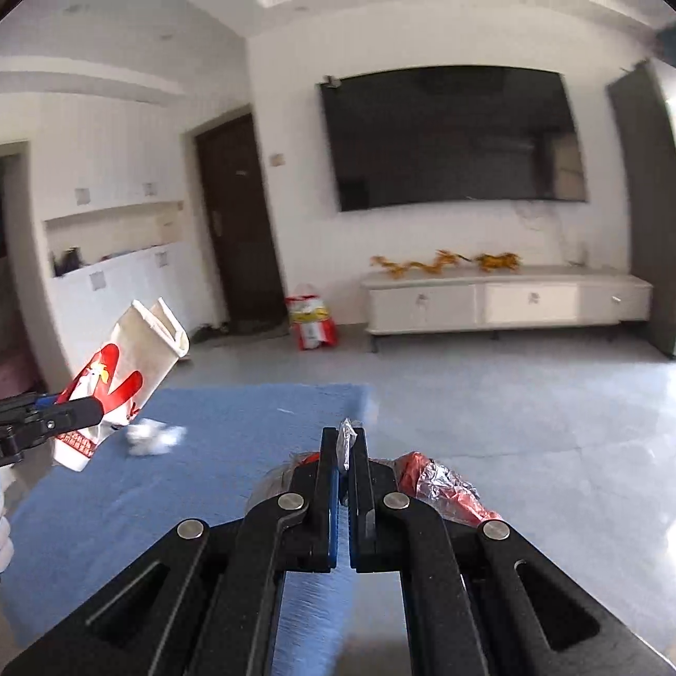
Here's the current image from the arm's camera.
Question: Is the red-and-yellow sack's pixel column index in the image higher than the wall-mounted TV's?
Answer: No

Question: Say someone nudges the white TV cabinet at (507, 304) straight away from the middle of the picture. Would it slide left or right?
Answer: Right

Question: An instruction says 'move ___ from the red-and-yellow sack to reach the wall-mounted TV' in the camera's view. Which word would make it wrong, left or right?
Answer: Left

Question: To slip past the white TV cabinet at (507, 304) without contact, should the gripper travel along the left or right part of the frame?
Answer: Left

